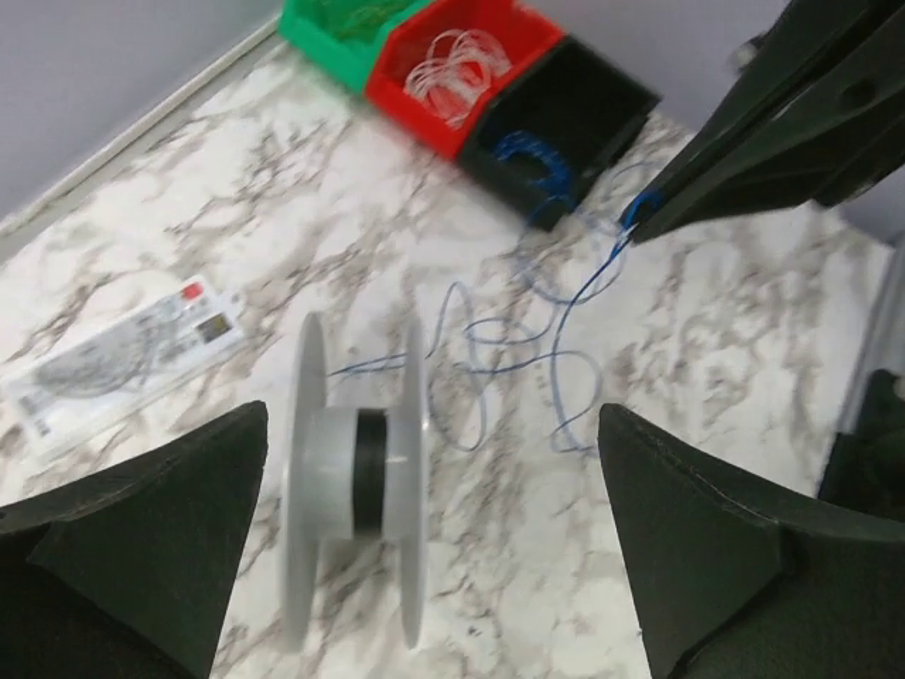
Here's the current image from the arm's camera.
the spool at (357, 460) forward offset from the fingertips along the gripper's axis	0.067 m
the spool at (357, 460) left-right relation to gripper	left
